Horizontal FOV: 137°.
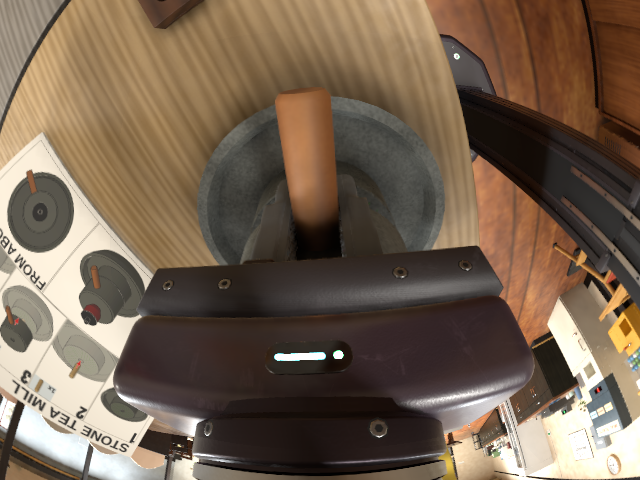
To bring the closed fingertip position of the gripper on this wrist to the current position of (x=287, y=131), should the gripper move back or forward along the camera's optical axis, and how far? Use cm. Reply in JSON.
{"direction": "back", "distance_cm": 6.6}

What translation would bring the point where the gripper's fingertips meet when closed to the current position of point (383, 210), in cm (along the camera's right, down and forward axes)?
(5.3, 0.6, 4.8)

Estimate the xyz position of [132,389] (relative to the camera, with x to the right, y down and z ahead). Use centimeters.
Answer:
(-4.6, 3.7, 4.7)

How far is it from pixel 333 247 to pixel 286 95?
0.074 meters

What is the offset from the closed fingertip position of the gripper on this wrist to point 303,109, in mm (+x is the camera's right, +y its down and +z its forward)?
(-4, -17, -73)

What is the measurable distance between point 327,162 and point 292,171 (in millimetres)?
15

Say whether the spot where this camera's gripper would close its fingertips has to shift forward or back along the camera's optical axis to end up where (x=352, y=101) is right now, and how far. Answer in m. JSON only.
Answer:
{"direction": "forward", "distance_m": 0.021}

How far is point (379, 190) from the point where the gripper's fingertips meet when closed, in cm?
9.2

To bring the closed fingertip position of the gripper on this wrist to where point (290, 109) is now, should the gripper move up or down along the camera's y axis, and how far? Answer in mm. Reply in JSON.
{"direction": "up", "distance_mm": 17}

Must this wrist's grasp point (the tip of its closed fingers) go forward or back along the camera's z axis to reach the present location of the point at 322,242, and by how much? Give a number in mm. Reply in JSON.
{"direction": "back", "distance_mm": 35}

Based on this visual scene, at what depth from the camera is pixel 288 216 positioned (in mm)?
123

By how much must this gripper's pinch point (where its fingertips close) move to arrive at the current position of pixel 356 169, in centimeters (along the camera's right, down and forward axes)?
(3.4, -3.2, 6.5)

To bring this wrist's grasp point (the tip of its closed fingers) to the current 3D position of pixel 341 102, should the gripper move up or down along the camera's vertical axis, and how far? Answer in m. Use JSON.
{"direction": "up", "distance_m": 0.074}

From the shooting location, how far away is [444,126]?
235mm

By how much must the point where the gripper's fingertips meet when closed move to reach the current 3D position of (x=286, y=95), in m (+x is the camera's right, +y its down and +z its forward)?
(-0.010, -0.023, -0.074)

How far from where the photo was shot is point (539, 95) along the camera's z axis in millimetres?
850

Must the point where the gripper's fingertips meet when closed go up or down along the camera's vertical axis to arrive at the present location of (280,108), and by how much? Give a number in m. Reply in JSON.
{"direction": "up", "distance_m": 0.019}

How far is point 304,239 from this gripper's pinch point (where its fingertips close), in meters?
0.045

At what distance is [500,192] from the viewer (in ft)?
3.924
